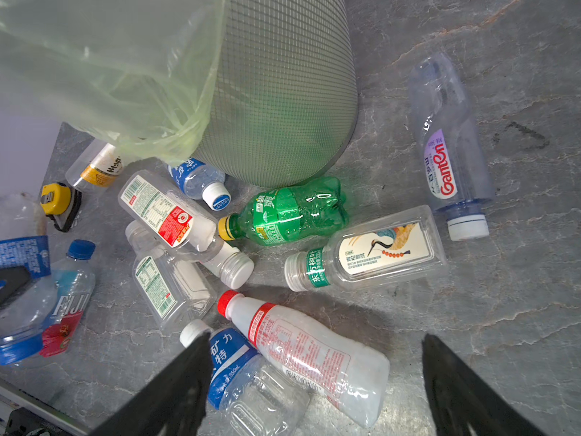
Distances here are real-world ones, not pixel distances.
<question>What distance is there between the spot at pixel (133, 341) and the spot at pixel (328, 84)?</question>
<answer>approx. 0.432 m</answer>
<question>Is it the spot at pixel (540, 359) or the spot at pixel (245, 24) that's closer to the camera?</question>
<answer>the spot at pixel (245, 24)</answer>
<question>Ranking the spot at pixel (387, 315) and the spot at pixel (328, 84) by distance from the camera, which comes out farther?</question>
<answer>the spot at pixel (387, 315)</answer>
<question>Can you tell how far the spot at pixel (434, 190) is from the camera?</question>
<answer>approx. 0.224 m</answer>
<question>Could you tell me how far apart the spot at pixel (360, 236) and the spot at pixel (387, 315) really are?</question>
<answer>approx. 0.097 m</answer>
<question>Checking: how far is the spot at pixel (133, 341) from my camera right now?</question>
<answer>approx. 0.399 m</answer>
<question>How far back from the lens is the spot at pixel (360, 236)?</question>
<answer>approx. 0.228 m</answer>
